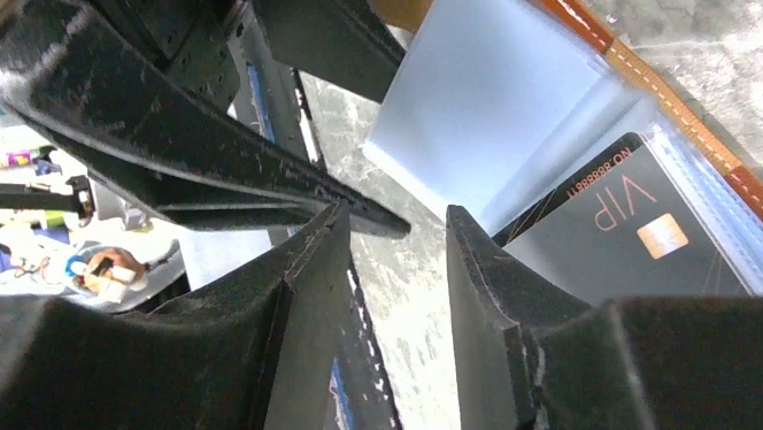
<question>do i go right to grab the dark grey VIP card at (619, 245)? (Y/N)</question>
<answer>Y</answer>
